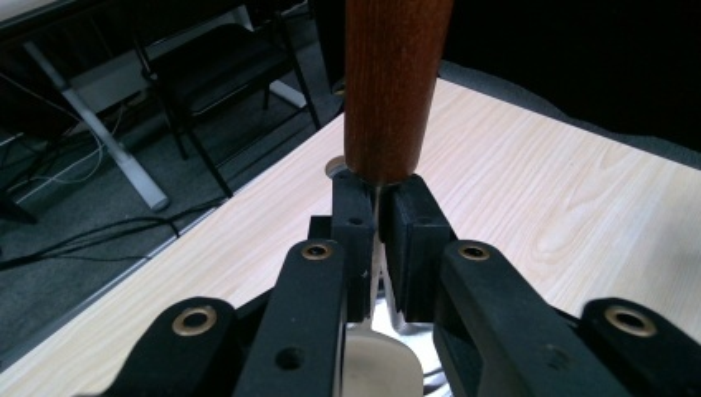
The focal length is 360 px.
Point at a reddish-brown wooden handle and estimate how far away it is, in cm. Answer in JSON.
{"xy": [395, 28], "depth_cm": 7.2}
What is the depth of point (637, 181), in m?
0.420
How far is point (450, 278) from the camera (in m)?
0.072
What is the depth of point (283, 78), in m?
1.872
